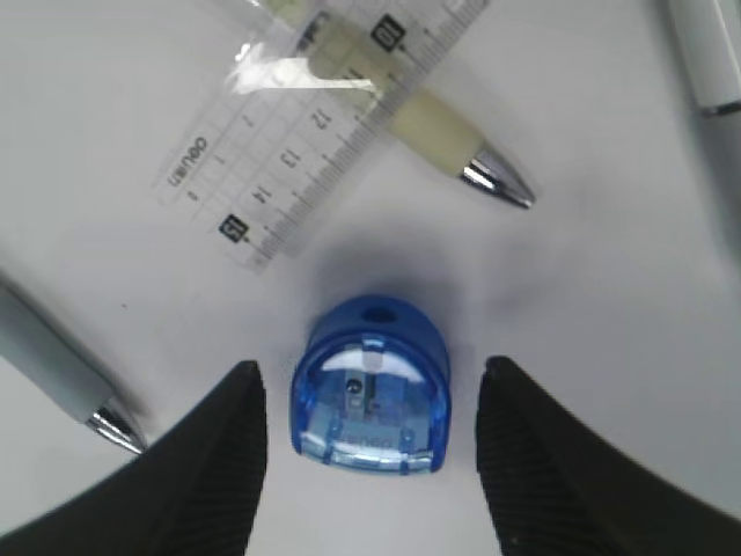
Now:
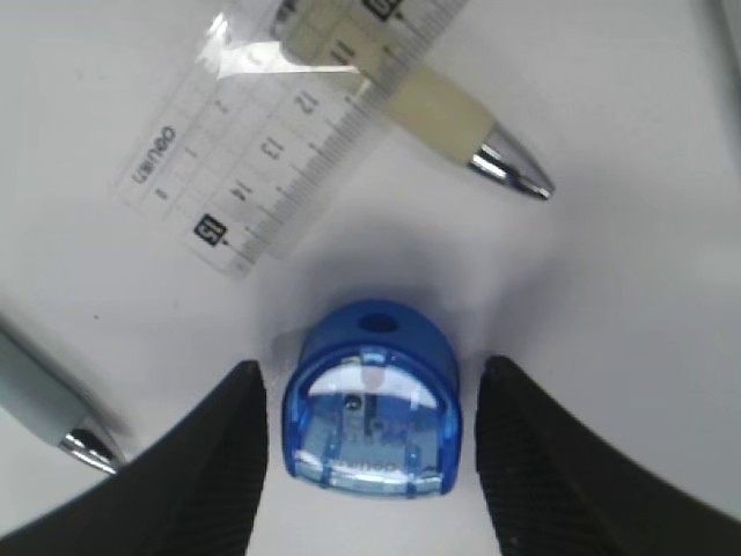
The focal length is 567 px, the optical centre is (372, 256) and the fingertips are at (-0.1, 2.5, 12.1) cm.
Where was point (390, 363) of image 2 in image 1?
[388, 349]
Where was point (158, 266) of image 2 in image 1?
[184, 262]
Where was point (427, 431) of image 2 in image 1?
[421, 415]
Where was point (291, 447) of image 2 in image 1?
[297, 427]
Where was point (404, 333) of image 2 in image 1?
[401, 323]
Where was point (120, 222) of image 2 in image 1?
[153, 222]
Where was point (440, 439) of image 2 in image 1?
[431, 420]
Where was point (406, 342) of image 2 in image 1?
[403, 331]
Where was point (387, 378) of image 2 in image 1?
[385, 362]
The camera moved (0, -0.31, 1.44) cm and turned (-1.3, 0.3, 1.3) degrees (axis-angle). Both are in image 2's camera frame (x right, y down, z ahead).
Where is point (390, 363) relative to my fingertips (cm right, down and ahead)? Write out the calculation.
In image 1: (388, 349)
Lens distortion: small
Corrected for the turn = (388, 349) rotated by (1.3, -0.3, -1.3) degrees = (387, 335)
Disparity in y = 335 - 363 = -28 px
Pixels from centre = 335 - 256 = 79 px
Depth = (focal length * move down - pixels from centre * move ahead) / disparity = (567 * (-0.31) - 79 * 1.44) / (-28) = (-175.77 - 113.76) / (-28) = -289.53 / (-28) = 10.3 cm
Right of the camera = (x - centre x) * depth / focal length = (390 - 372) * 10.3 / 567 = 0.3 cm
Down from the camera = (y - centre y) * depth / focal length = (363 - 256) * 10.3 / 567 = 1.9 cm
Offset = (right, down, depth) - fingertips = (0.3, 1.9, 10.3) - (-0.1, 2.5, 12.1) = (0.4, -0.6, -1.8) cm
Between the fingers? maybe
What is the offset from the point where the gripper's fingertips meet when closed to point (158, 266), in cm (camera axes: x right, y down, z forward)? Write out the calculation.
In image 1: (184, 262)
Lens distortion: small
Corrected for the turn = (184, 262) rotated by (1.3, -0.3, -1.3) degrees = (181, 253)
Disparity in x = 181 - 158 = 23 px
Pixels from centre = 181 - 372 = -191 px
Depth = (focal length * move right - pixels from centre * move ahead) / disparity = (567 * 0 - (-191) * 1.44) / 23 = (0 - (-275.04)) / 23 = 275.04 / 23 = 12.0 cm
Right of the camera = (x - centre x) * depth / focal length = (158 - 372) * 12.0 / 567 = -4.5 cm
Down from the camera = (y - centre y) * depth / focal length = (266 - 256) * 12.0 / 567 = 0.2 cm
Offset = (right, down, depth) - fingertips = (-4.5, 0.2, 12.0) - (-0.1, 2.5, 12.1) = (-4.4, -2.3, -0.1) cm
Between the fingers? no
